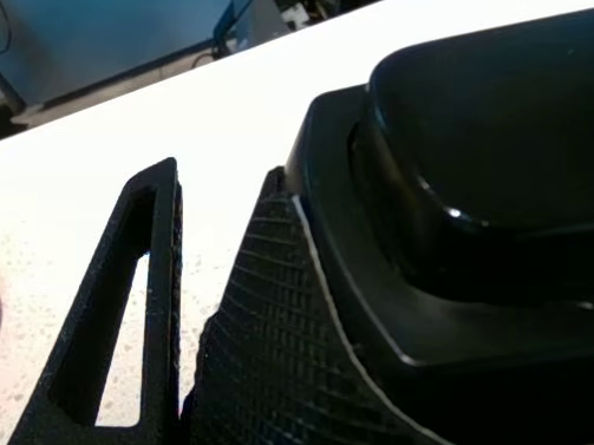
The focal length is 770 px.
Compute the depth of point (193, 213) in camera coordinates.
41.4 centimeters.
Give the depth of point (207, 36) relative to the camera.
183.6 centimeters.
How far do you reckon point (56, 149) is from point (318, 56)?
17.6 centimeters.
Estimate how far from the lens point (56, 149) is.
47.9 centimeters.
